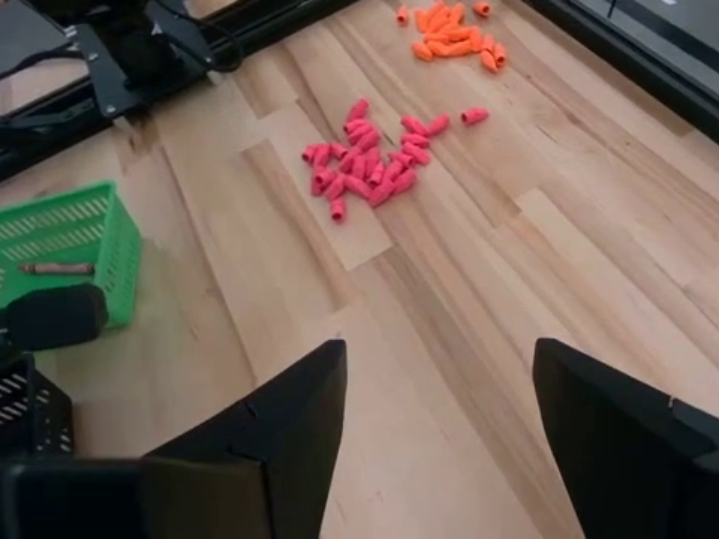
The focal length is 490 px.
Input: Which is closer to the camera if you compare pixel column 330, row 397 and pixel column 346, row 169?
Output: pixel column 330, row 397
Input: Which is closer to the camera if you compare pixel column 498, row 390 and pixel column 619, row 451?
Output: pixel column 619, row 451
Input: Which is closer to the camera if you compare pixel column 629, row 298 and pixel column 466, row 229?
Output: pixel column 629, row 298
